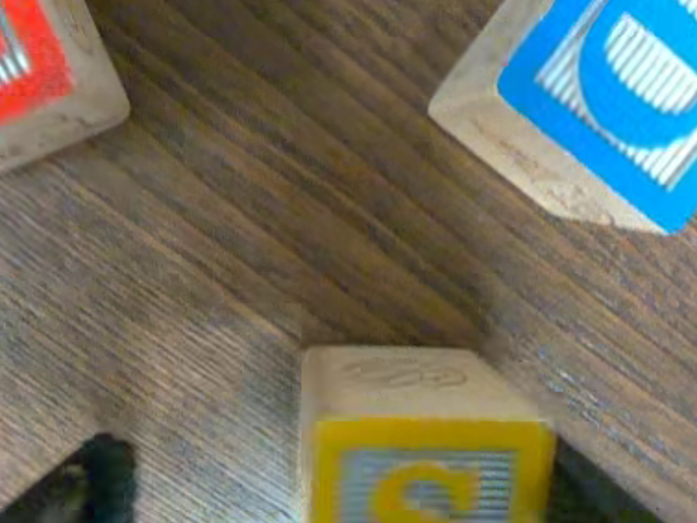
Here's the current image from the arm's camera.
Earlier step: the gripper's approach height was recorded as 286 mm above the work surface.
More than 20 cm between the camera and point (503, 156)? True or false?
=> false
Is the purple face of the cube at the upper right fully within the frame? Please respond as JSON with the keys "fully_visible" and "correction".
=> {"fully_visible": false, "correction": "The face of the cube at the upper right is blue, not purple, and it is cut off by the frame."}
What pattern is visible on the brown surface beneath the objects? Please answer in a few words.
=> Diagonal wood-grain streaks
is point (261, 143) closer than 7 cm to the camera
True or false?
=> false
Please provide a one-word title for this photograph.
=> Blocks
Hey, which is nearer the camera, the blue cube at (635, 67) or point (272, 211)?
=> the blue cube at (635, 67)
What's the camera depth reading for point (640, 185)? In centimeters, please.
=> ~7.5 cm
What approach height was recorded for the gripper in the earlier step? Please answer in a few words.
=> 286 mm
